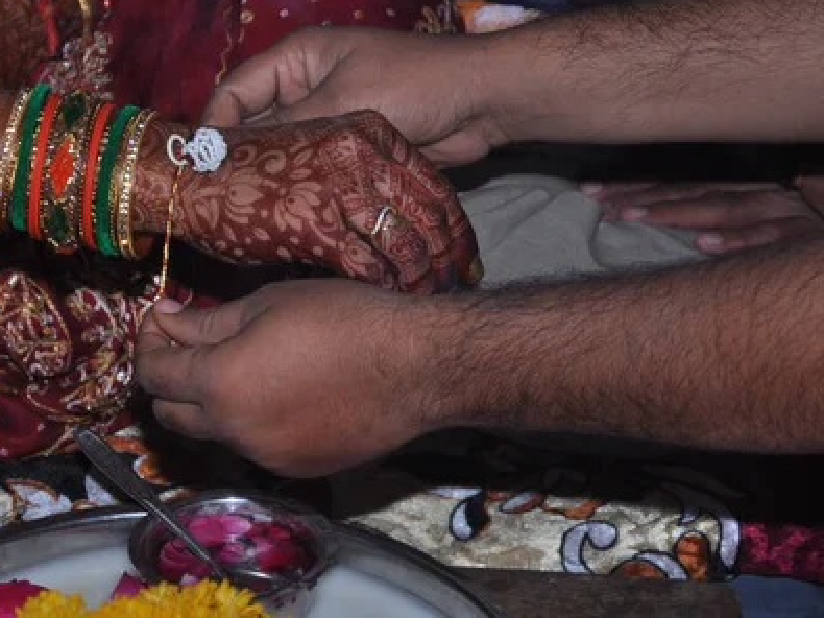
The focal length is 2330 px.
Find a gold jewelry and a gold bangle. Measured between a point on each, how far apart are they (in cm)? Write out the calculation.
Gold jewelry: pixel (5, 165), depth ≈ 99.9 cm
Gold bangle: pixel (63, 188), depth ≈ 99.5 cm
Difference in the image plane ≈ 2.7 cm
Depth difference = 99.9 - 99.5 = 0.4 cm
Distance = √(difference in the image plane² + depth difference²) = √(2.7² + 0.4²) = 2.7 cm
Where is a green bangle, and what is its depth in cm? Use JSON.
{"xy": [23, 159], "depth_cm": 99.7}
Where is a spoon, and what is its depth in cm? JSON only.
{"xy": [140, 493], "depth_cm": 83.3}
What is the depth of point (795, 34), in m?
1.02
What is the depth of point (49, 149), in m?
0.99
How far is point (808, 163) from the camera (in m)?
1.18
